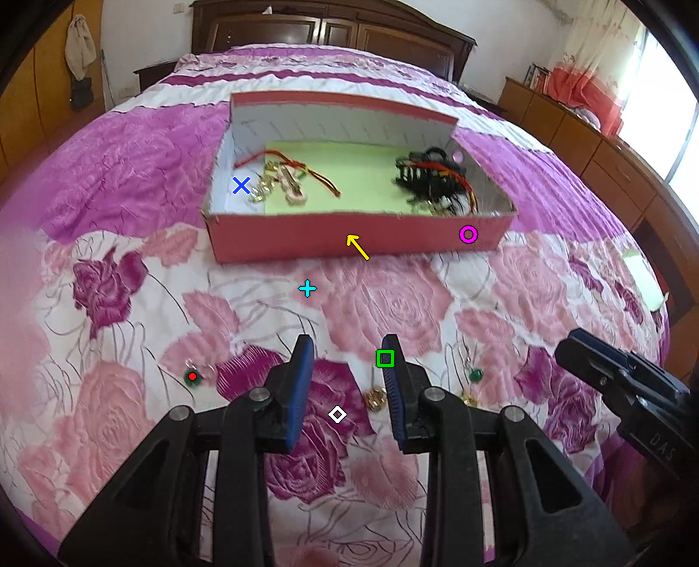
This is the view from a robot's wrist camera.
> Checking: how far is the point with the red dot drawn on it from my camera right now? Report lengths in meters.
0.127 m
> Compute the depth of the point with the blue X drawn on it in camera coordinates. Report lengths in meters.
0.246 m
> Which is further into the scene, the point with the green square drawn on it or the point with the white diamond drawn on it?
the point with the white diamond drawn on it
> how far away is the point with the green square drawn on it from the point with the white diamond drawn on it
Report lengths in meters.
0.056 m
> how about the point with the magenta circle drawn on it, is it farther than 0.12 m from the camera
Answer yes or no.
yes
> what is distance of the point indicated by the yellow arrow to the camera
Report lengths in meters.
0.186 m
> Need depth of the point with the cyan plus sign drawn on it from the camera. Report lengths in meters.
0.183 m
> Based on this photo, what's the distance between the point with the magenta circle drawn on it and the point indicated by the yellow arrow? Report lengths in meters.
0.110 m
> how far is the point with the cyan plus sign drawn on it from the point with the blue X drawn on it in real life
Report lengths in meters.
0.143 m
